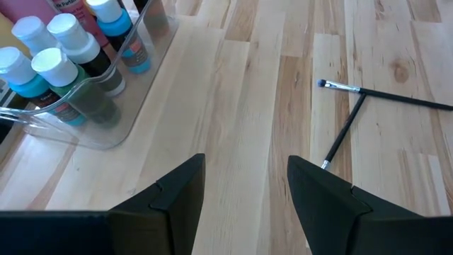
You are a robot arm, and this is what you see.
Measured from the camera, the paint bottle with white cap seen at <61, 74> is 7.8 inches away.
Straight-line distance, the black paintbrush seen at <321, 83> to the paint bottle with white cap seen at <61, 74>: 10.9 inches.
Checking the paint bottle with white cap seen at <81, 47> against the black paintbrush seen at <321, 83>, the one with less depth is the paint bottle with white cap.
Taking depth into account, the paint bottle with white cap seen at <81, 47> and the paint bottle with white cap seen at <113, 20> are 1.7 inches apart.
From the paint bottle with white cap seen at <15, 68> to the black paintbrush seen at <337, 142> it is 12.4 inches.
